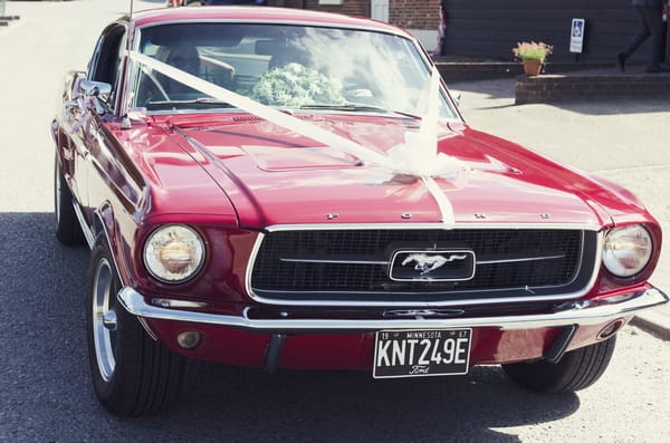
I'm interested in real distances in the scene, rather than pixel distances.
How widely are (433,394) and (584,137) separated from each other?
7.74m

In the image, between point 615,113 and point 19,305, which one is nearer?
point 19,305

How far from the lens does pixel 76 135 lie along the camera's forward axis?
5633mm

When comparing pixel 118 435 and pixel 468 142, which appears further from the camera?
pixel 468 142

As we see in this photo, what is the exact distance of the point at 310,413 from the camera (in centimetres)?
435

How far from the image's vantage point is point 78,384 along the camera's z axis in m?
4.55

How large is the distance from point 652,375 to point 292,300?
85.4 inches

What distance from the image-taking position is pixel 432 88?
4848 millimetres

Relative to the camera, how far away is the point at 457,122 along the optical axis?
18.2ft

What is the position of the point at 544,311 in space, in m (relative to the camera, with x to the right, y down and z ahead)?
(0.76, 0.33, 3.91)

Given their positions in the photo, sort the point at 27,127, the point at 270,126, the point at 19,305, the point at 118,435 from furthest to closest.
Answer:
the point at 27,127
the point at 19,305
the point at 270,126
the point at 118,435

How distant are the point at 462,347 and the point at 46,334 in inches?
91.9

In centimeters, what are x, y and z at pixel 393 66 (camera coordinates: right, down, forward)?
(30, -80, 554)

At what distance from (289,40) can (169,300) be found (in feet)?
7.05

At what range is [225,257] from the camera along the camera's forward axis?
3615mm

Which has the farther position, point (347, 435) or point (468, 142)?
point (468, 142)

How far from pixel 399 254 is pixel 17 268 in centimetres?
341

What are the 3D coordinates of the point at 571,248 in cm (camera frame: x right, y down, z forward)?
(88, 10, 401)

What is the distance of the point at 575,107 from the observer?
1383cm

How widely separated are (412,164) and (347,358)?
0.81 m

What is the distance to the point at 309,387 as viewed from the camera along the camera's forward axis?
15.2ft

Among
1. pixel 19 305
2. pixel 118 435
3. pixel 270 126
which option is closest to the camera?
pixel 118 435

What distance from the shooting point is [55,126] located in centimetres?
682
